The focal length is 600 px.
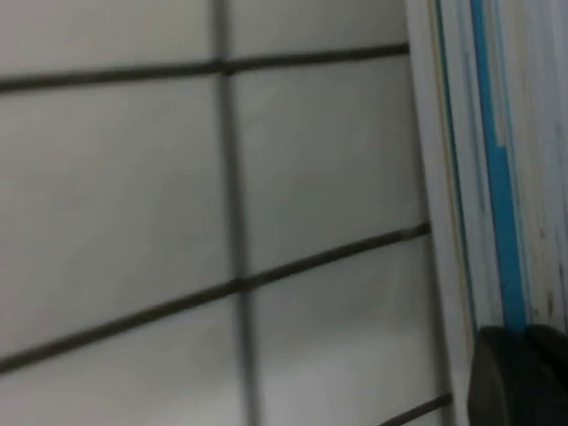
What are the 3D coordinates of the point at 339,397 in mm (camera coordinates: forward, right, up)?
(158, 15, -49)

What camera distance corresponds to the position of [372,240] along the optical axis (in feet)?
0.54

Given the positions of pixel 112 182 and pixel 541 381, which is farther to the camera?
pixel 112 182

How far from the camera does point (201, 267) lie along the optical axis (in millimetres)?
139

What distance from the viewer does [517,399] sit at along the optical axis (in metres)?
0.08

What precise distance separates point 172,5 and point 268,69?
0.089ft

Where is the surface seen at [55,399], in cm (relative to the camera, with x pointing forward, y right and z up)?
(12.3, -4.7, -3.8)

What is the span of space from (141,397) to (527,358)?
8.1 centimetres

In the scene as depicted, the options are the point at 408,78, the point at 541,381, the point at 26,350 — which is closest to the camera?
the point at 541,381

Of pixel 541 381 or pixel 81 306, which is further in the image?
pixel 81 306

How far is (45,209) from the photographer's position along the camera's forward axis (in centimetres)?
12.3

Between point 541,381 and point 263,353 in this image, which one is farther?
point 263,353

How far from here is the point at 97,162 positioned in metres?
0.13

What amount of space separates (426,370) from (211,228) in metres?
0.08

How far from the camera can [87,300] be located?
0.13m

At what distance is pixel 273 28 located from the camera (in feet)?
0.50

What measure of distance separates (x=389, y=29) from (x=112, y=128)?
85 mm

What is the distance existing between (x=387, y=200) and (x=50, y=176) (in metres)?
0.09

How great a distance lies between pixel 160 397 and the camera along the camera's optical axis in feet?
0.44

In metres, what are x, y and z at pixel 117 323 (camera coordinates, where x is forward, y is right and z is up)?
(0.130, -0.036, -0.024)

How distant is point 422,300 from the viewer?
0.17 m

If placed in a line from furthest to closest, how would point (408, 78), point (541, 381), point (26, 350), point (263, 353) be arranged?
point (408, 78) > point (263, 353) > point (26, 350) > point (541, 381)

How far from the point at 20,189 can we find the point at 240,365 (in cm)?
6.3
